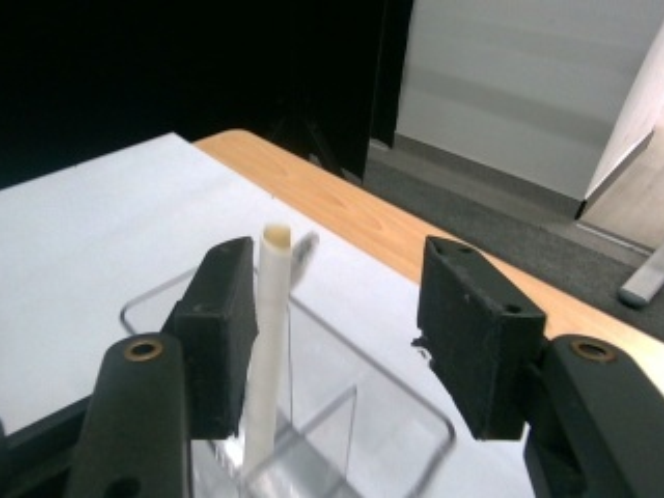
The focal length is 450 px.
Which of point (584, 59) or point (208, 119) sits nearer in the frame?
point (208, 119)

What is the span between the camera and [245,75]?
45.78 inches

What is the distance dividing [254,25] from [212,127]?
0.891 feet

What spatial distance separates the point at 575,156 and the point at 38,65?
1.448m

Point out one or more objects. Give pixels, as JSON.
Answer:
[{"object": "white stick", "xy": [270, 343]}]

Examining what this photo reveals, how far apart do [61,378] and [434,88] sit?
1.638 metres

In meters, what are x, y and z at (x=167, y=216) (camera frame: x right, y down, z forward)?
(-0.154, -0.030, 0.410)

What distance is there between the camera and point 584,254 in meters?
1.411

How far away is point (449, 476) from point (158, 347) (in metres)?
0.219

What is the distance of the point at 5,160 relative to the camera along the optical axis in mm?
767

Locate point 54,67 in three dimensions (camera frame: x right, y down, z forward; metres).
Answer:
(-0.499, -0.328, 0.771)

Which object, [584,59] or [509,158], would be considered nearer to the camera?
[584,59]

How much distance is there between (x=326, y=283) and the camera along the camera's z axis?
34.8cm

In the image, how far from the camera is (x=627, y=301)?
123.8 cm

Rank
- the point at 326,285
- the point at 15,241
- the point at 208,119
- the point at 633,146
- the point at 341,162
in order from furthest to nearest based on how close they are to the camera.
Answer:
the point at 633,146 > the point at 341,162 > the point at 208,119 > the point at 15,241 > the point at 326,285

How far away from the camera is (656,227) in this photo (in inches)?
59.51

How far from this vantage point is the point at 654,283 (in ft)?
4.135

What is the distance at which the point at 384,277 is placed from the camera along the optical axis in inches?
14.01
